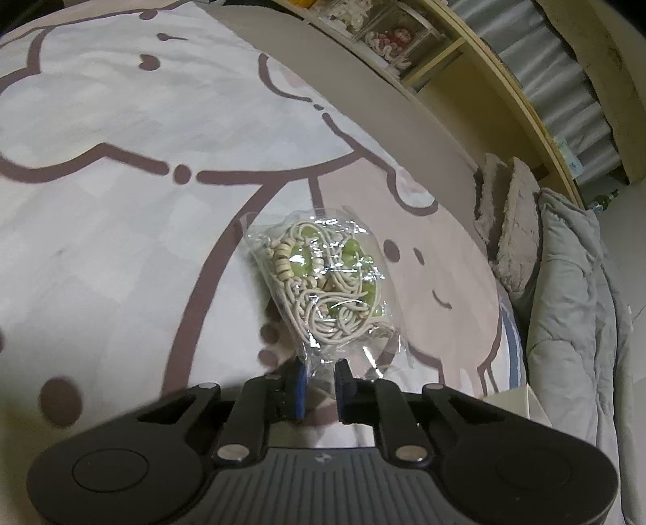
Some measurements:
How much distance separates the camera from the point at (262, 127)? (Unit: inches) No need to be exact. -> 9
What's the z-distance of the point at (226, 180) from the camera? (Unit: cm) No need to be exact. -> 18
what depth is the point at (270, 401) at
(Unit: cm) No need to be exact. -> 9
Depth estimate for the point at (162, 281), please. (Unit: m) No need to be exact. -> 0.13
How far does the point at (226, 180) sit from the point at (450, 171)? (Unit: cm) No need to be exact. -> 65
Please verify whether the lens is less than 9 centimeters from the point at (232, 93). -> No
